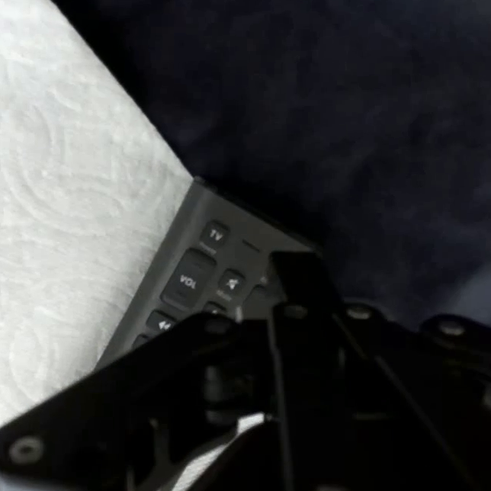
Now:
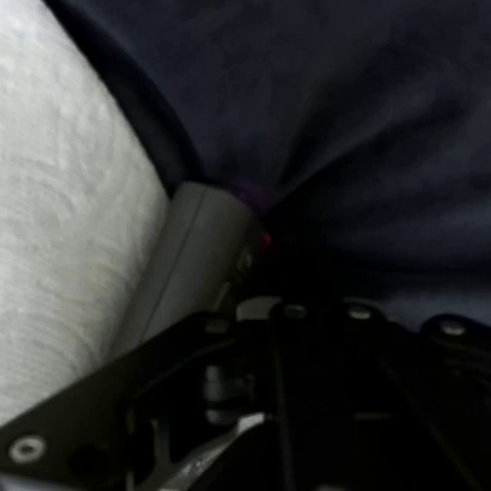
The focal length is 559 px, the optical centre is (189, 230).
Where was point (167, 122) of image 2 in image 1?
[190, 143]
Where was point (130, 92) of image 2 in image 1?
[163, 122]
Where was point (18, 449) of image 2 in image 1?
on the gripper
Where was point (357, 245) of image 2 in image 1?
[340, 231]
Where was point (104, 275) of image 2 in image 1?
[146, 254]
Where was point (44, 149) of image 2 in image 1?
[101, 166]
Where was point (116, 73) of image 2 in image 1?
[152, 109]
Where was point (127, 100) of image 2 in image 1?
[161, 127]
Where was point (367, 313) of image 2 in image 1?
on the gripper
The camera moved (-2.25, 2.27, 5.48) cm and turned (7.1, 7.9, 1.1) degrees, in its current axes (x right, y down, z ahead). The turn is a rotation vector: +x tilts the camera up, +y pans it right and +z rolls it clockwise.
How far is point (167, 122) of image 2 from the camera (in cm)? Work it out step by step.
Same point in image 1: (190, 143)
Lens distortion: small
Without the rotation = (190, 143) rotated by (-7.1, -7.9, -1.1) degrees = (112, 213)
Parallax in y = 213 - 122 = 91 px
Pixels from centre = 213 - 230 = -17 px
Depth = (focal length × move down - pixels from centre × move ahead) / parallax = (559 × 2.27 - (-17) × 5.48) / 91 = (1268.93 - (-93.16)) / 91 = 1362.09 / 91 = 15.0 cm
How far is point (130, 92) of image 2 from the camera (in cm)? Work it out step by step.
Same point in image 1: (163, 122)
Lens distortion: small
Without the rotation = (163, 122) rotated by (-7.1, -7.9, -1.1) degrees = (84, 193)
Parallax in y = 193 - 92 = 101 px
Pixels from centre = 193 - 230 = -37 px
Depth = (focal length × move down - pixels from centre × move ahead) / parallax = (559 × 2.27 - (-37) × 5.48) / 101 = (1268.93 - (-202.76)) / 101 = 1471.69 / 101 = 14.6 cm
